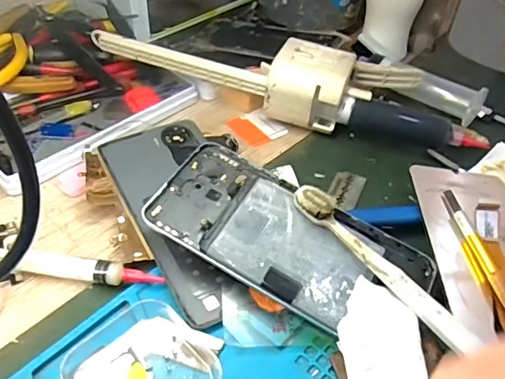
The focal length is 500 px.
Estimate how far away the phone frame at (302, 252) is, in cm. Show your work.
Endpoints: (186, 160), (428, 290)
Physical size ≈ 16.4 cm
Size in the image = √((428 − 186)² + (290 − 160)²) = 275 px
Distance = focal length × physical size / size in the image = 500 × 16.4 / 275 = 29.8 cm
